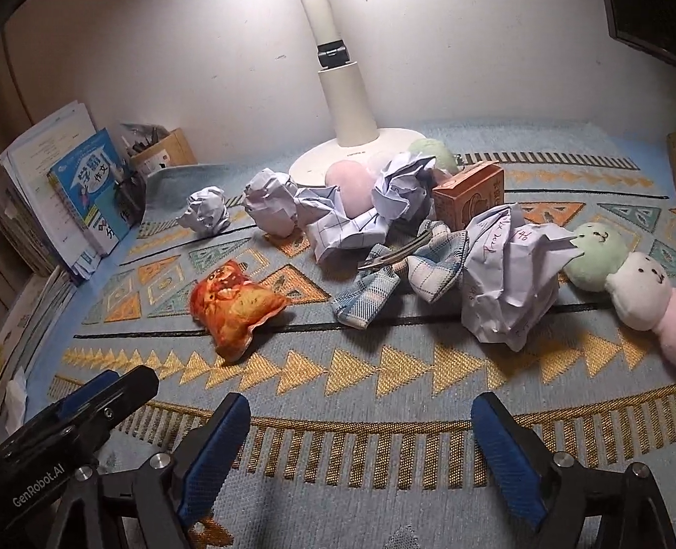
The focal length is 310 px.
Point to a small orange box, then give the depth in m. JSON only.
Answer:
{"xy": [472, 192], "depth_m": 0.168}

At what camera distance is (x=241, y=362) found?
0.172m

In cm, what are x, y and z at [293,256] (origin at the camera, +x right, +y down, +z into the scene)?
(-3.4, -1.4, 23.4)

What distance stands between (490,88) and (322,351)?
37.8 centimetres

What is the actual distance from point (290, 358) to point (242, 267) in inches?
4.43

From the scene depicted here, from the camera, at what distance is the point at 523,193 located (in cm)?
21.5

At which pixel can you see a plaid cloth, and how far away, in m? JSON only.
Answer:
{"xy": [405, 269], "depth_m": 0.164}

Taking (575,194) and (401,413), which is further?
(575,194)

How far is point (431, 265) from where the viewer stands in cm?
14.6

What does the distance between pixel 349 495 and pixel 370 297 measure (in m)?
0.095

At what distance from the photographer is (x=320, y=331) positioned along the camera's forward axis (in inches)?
6.77

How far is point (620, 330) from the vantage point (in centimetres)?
10.9

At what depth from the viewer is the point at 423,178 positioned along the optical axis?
0.619ft

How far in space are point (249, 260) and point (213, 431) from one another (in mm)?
182

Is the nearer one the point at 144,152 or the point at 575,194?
the point at 575,194

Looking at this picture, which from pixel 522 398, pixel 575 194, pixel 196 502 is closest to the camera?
pixel 196 502

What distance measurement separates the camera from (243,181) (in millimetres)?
408

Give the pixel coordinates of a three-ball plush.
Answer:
[638,289]

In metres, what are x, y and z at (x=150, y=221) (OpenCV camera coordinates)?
(-0.298, -0.093, 0.416)

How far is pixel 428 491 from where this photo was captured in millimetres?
94
